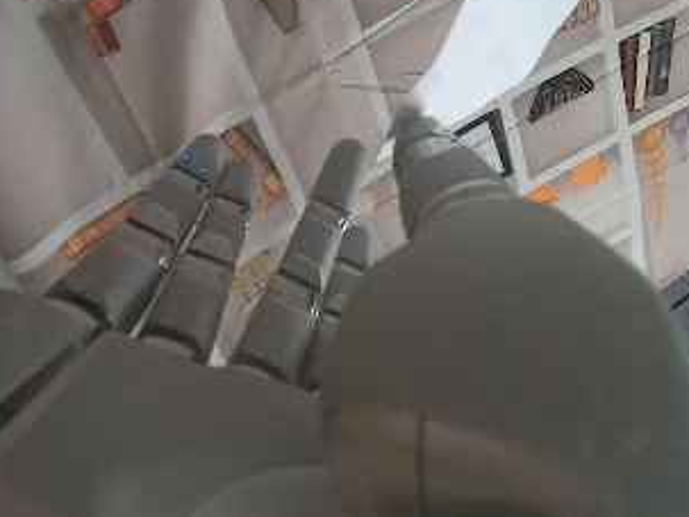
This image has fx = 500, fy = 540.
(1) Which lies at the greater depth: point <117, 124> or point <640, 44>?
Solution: point <640, 44>
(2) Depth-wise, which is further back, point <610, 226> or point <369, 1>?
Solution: point <610, 226>
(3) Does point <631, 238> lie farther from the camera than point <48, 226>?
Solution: yes
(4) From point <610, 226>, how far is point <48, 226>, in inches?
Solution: ~33.2 inches
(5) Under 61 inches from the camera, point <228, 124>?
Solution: yes
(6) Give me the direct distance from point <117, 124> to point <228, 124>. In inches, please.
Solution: ~5.1 inches
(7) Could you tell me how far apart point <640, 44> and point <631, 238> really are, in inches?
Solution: ~11.4 inches
